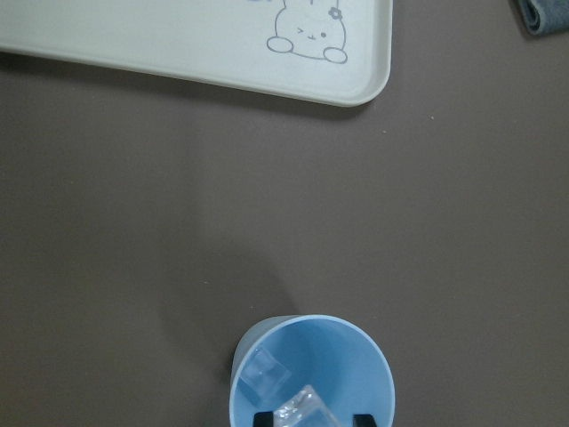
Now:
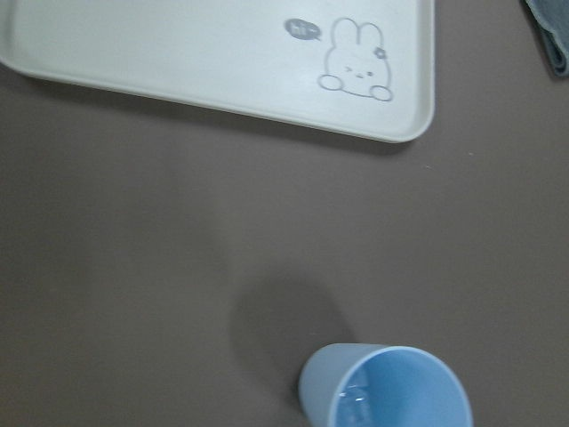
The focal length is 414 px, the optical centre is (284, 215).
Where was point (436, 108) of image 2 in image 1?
[395, 71]
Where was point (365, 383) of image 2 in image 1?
[308, 357]
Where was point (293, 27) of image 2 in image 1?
out of view
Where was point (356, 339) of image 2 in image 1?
[301, 311]
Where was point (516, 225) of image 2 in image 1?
[484, 194]
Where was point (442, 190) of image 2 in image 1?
[400, 157]
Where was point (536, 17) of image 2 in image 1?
out of view
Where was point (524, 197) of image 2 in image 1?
[494, 164]
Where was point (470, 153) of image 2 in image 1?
[433, 118]
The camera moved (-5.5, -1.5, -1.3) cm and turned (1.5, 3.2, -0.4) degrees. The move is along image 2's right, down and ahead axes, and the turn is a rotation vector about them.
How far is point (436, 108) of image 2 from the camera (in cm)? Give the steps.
Same point in image 1: (395, 71)
Lens distortion: small
With the camera's turn undone = (395, 71) rotated by (-1.5, -3.2, 0.4) degrees = (371, 86)
Disparity in x = 371 - 436 = -65 px
Pixels from centre = 371 - 284 = 87 px
Depth = (focal length * move right - pixels from centre * move ahead) / disparity = (414 * (-5.5) - 87 * (-1.3)) / (-65) = (-2277 - (-113.1)) / (-65) = -2163.9 / (-65) = 33.3 cm
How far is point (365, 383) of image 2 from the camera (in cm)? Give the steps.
Same point in image 1: (308, 357)
Lens distortion: small
With the camera's turn undone = (308, 357) rotated by (-1.5, -3.2, 0.4) degrees = (284, 369)
Disparity in x = 284 - 365 = -81 px
Pixels from centre = 284 - 284 = 0 px
Depth = (focal length * move right - pixels from centre * move ahead) / disparity = (414 * (-5.5) - 0 * (-1.3)) / (-81) = (-2277 - 0) / (-81) = -2277 / (-81) = 28.1 cm
